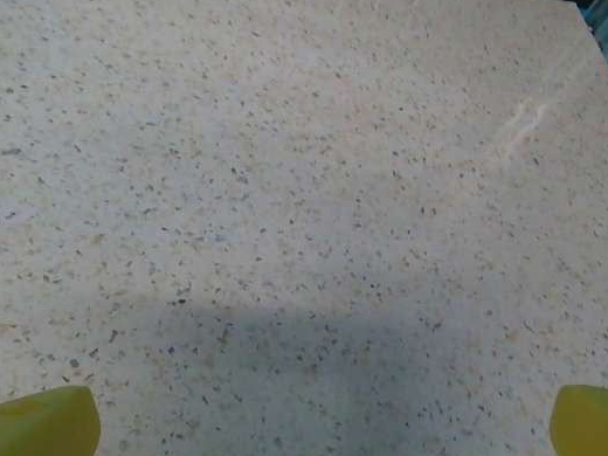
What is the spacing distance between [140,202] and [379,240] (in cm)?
11.2

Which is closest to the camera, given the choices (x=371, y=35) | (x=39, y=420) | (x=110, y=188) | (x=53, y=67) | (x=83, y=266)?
(x=39, y=420)

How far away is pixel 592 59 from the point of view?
38.0cm

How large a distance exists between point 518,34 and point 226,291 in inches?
13.13

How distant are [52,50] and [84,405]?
217 mm

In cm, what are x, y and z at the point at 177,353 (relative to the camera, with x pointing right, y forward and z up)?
(-4.8, 17.2, -4.7)

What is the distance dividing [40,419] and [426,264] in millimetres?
179

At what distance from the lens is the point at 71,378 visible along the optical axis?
0.16 meters

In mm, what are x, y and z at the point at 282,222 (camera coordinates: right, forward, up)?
(-10, 216, 2)

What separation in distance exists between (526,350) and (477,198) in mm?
88

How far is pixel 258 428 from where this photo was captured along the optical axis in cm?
16.4

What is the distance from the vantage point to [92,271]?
0.599ft

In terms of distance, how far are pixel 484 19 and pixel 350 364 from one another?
32.1cm

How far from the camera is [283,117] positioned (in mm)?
255

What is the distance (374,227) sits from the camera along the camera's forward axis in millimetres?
228

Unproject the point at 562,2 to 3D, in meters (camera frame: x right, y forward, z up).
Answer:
(0.245, 0.427, 0.213)

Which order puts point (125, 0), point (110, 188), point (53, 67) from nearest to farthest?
point (110, 188)
point (53, 67)
point (125, 0)

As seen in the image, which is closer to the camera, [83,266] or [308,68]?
[83,266]

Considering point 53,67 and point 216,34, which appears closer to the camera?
point 53,67

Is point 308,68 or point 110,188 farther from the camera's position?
point 308,68

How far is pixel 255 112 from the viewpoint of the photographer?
25.2 centimetres

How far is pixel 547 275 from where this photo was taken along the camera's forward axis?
0.776 ft

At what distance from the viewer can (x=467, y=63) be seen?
12.98 inches
